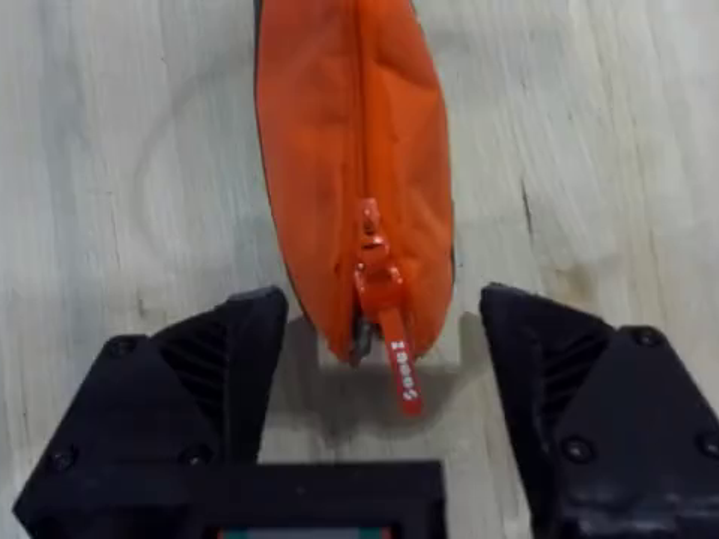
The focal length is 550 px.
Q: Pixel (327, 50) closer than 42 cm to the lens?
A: yep
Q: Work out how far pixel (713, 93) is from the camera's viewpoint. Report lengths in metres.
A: 0.302 m, roughly.
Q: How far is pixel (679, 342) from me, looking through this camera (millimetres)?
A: About 288 mm from the camera.
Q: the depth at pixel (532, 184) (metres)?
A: I'd say 0.296 m.
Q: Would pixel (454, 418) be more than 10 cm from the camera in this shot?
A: yep
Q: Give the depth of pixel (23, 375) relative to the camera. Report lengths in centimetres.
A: 28.4 cm or so.
